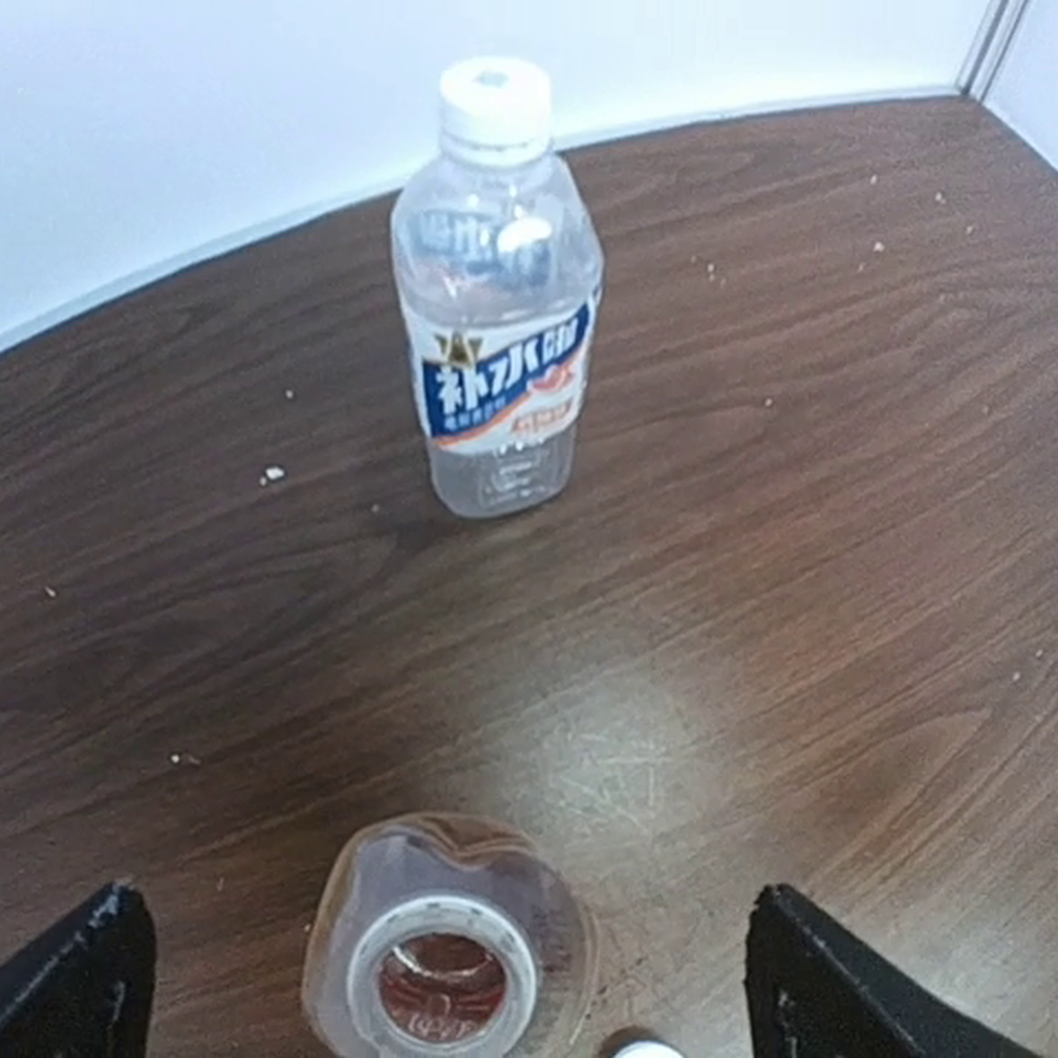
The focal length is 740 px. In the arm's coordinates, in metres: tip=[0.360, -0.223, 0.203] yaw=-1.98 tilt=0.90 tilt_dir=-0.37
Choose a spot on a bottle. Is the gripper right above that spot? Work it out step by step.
Bottle: at (499, 263)
Where the gripper would land: (474, 915)
Offset right in the image ~ 0.012 m
Offset up in the image ~ 0.171 m
Image right, in the arm's axes = (cos(yaw), sin(yaw)) = (cos(-1.98), sin(-1.98)) = (-0.398, -0.917)
Image up, in the arm's axes = (-sin(yaw), cos(yaw)) = (0.917, -0.398)
Move = offset right * image right + offset up * image up = 0.012 * (-0.398, -0.917) + 0.171 * (0.917, -0.398) = (0.152, -0.079) m
New position = tip + move = (0.360, -0.223) + (0.152, -0.079) = (0.512, -0.302) m
Length of the move = sqrt(0.152**2 + (-0.079)**2) = 0.171 m
Lined up (within 0.02 m)? 0.171 >= 0.02, so no
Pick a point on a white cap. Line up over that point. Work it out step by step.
White cap: at (494, 98)
Where the gripper would land: (474, 915)
Offset right in the image ~ 0.012 m
Offset up in the image ~ 0.186 m
Image right, in the arm's axes = (cos(yaw), sin(yaw)) = (cos(-1.98), sin(-1.98)) = (-0.398, -0.917)
Image up, in the arm's axes = (-sin(yaw), cos(yaw)) = (0.917, -0.398)
Move = offset right * image right + offset up * image up = 0.012 * (-0.398, -0.917) + 0.186 * (0.917, -0.398) = (0.166, -0.085) m
New position = tip + move = (0.360, -0.223) + (0.166, -0.085) = (0.526, -0.308) m
Length of the move = sqrt(0.166**2 + (-0.085)**2) = 0.186 m
Lined up before the move (within 0.02 m)? 0.186 >= 0.02, so no
